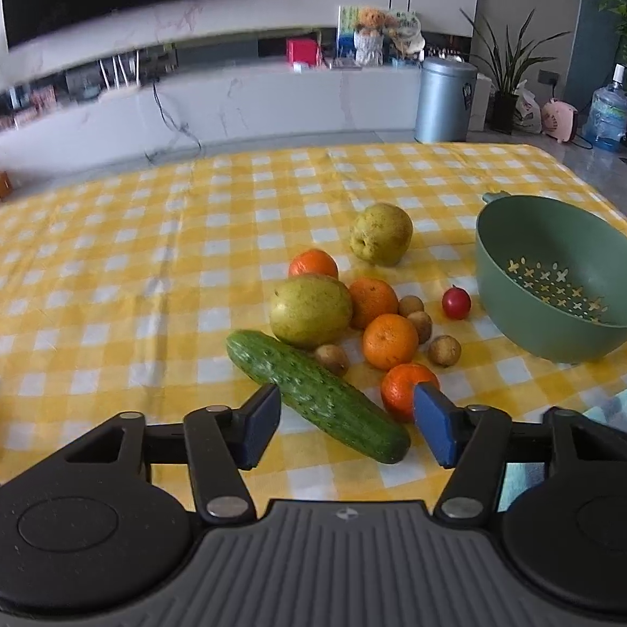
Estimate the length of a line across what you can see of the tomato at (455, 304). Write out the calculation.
True size ~ 3.0 cm
Edge pixels: (451, 319), (461, 288)
Apparent size = sqrt((461 - 451)**2 + (319 - 288)**2) = 33 px
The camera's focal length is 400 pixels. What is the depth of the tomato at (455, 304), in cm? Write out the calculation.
Depth = focal length * true size / apparent size = 400 * 3.0 / 33 = 36.4 cm
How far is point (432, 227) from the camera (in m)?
0.474
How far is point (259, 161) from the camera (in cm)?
59.2
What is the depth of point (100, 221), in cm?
47.0
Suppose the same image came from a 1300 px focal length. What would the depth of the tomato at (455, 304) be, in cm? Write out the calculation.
Depth = focal length * true size / apparent size = 1300 * 3.0 / 33 = 118.2 cm
